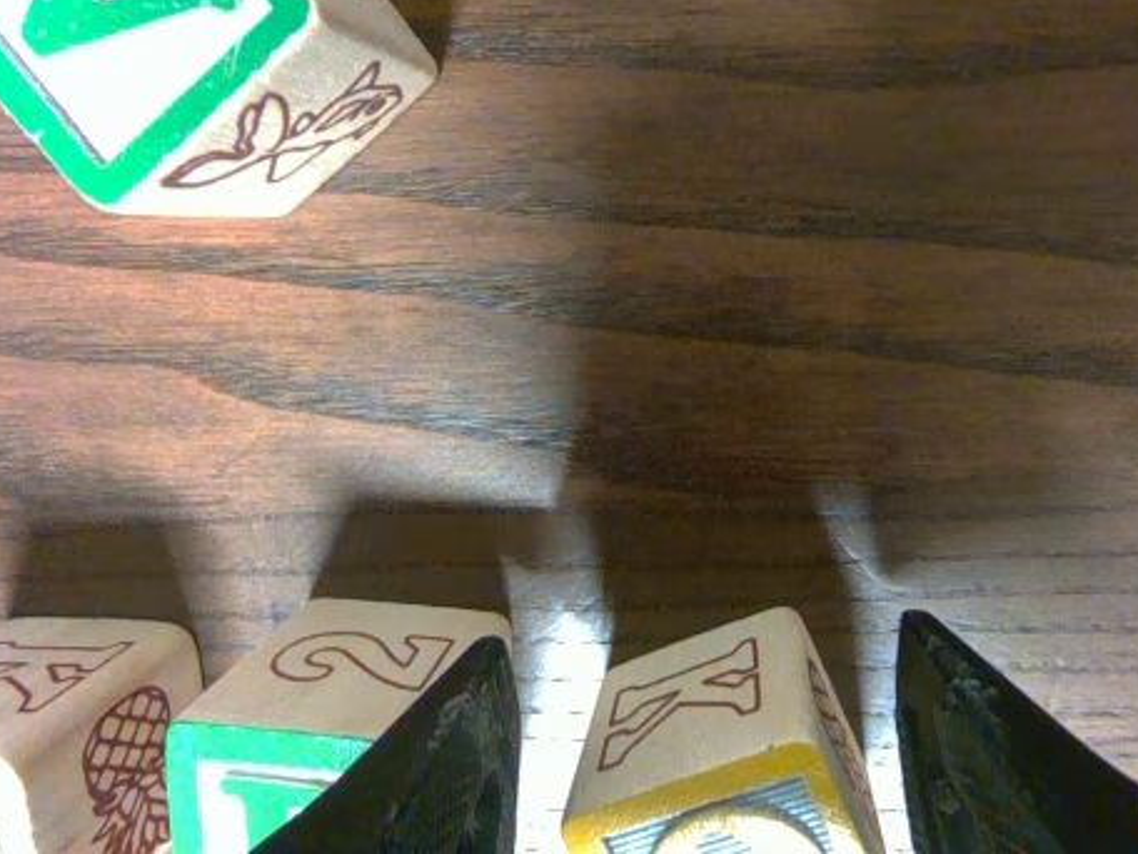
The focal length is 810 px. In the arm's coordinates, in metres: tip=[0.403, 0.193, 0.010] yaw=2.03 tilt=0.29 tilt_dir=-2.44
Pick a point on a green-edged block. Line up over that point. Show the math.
Green-edged block: at (245, 770)
Spot straight below the gripper: (681, 698)
Error right in the image ≈ -0.046 m
Error up in the image ≈ -0.004 m
Image right, in the arm's axes = (cos(yaw), sin(yaw)) = (cos(2.03), sin(2.03)) = (-0.443, 0.896)
Image up, in the arm's axes = (-sin(yaw), cos(yaw)) = (-0.896, -0.443)
Move = error right × image right + error up × image up = -0.046 × (-0.443, 0.896) + (-0.004) × (-0.896, -0.443) = (0.024, -0.039) m
Goal = tip + move = (0.403, 0.193) + (0.024, -0.039) = (0.427, 0.154) m
Distance to move = √(0.024² + (-0.039)²) = 0.046 m
Lined up already (within 0.02 m)? 0.046 ≥ 0.02, so no
